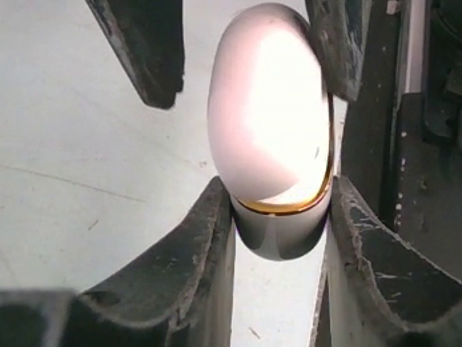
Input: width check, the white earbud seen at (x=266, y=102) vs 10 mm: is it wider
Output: yes
